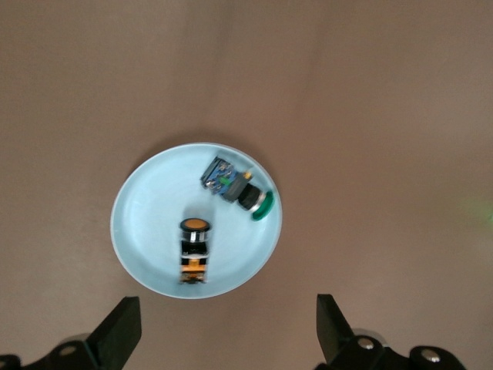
Determine whether the blue plate is narrower than 10 centimetres. Write 1 for yes and 0 for no.
0

distance from camera to the blue plate? [cm] No need to be exact.
33 centimetres

